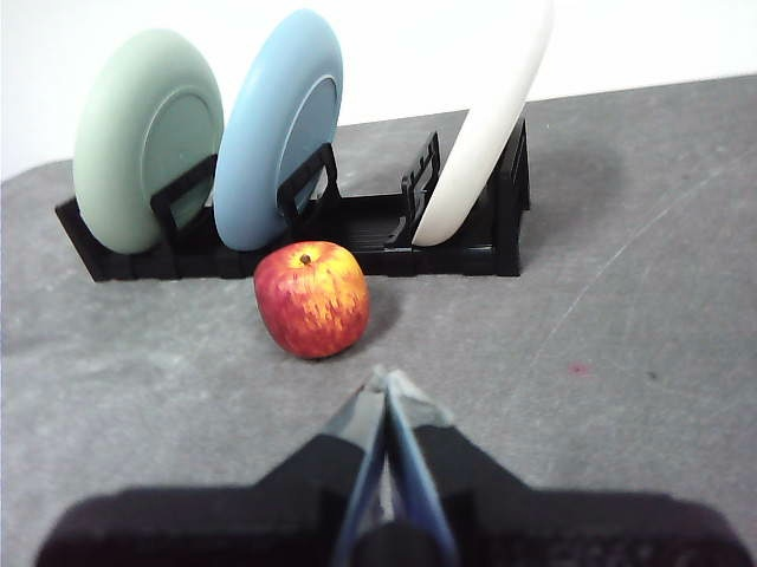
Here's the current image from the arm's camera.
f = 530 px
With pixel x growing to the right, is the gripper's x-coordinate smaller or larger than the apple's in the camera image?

larger

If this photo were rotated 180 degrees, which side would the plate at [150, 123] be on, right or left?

right

